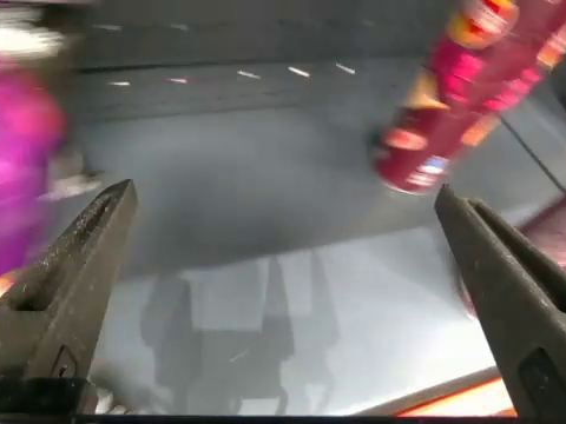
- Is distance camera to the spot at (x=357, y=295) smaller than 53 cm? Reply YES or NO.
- YES
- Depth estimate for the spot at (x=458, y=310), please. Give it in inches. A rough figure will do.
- about 12 in
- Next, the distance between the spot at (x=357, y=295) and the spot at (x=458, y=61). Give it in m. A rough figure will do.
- about 0.19 m
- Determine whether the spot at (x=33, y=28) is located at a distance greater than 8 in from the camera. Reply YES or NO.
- NO
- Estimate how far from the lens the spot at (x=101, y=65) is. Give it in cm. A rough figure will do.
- about 31 cm
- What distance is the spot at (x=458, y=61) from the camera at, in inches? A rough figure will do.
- about 11 in
